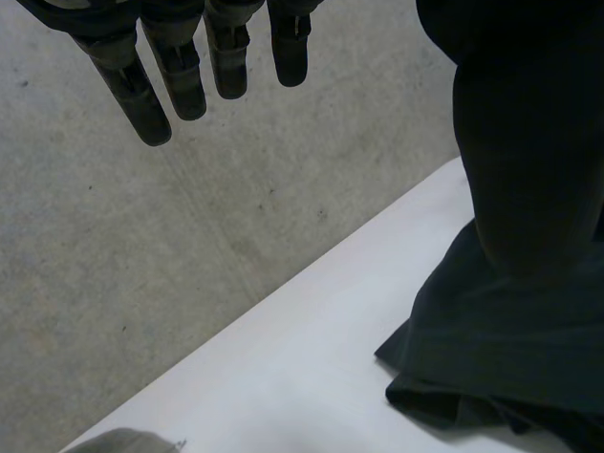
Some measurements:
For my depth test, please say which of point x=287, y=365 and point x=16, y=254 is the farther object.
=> Of point x=287, y=365 and point x=16, y=254, the one sitting further away is point x=16, y=254.
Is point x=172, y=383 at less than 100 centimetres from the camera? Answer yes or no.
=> Yes.
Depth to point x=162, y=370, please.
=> From the lens, point x=162, y=370 is about 62.2 centimetres away.
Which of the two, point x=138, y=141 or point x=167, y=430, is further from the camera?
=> Comparing point x=167, y=430 and point x=138, y=141, the more distant object is point x=138, y=141.
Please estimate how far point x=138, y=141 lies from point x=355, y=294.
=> Going straight from point x=138, y=141 to point x=355, y=294 covers 43.1 centimetres.
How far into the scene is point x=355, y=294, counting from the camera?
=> The image puts point x=355, y=294 at a depth of 52.9 centimetres.
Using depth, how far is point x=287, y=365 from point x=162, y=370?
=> The actual distance between point x=287, y=365 and point x=162, y=370 is close to 28.8 centimetres.
